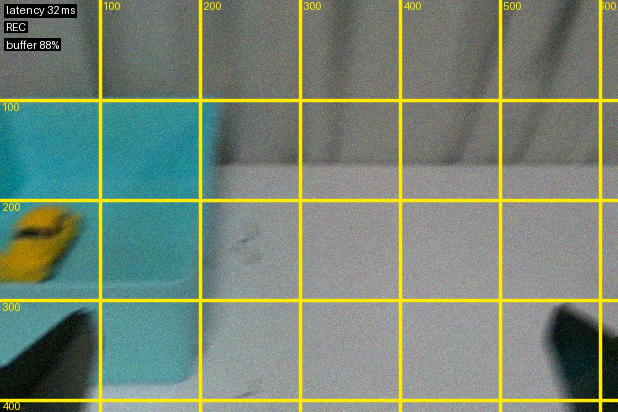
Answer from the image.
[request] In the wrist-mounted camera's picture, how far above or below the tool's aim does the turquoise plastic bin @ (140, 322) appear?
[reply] 188 mm down
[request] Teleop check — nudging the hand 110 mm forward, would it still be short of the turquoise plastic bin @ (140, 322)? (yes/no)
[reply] yes
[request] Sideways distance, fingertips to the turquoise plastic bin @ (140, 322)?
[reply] 89 mm left
